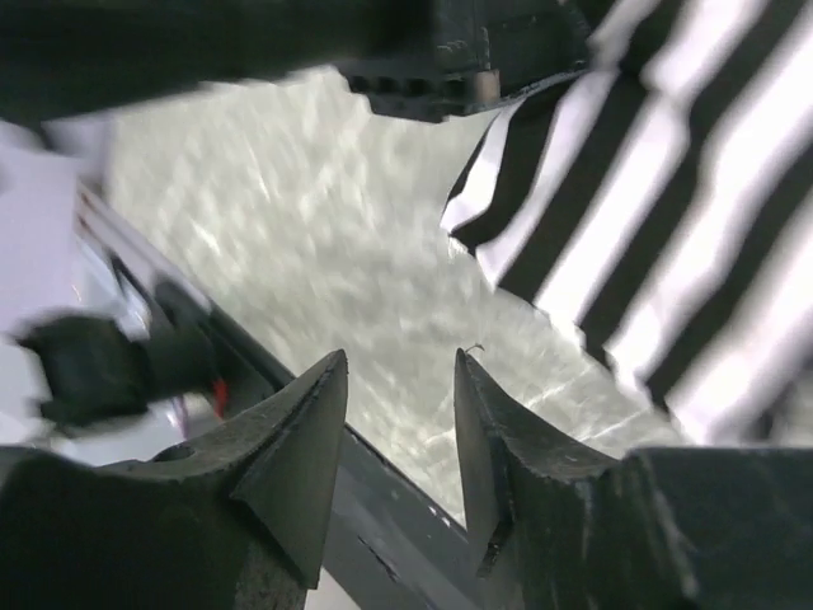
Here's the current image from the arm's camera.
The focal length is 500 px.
Query: What direction, left or right, puts the gripper in line with the striped cloth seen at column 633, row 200?
Result: right
Query: What's the forward offset of the striped cloth from the fingertips along the tool axis, in cm?
Result: 8.4 cm
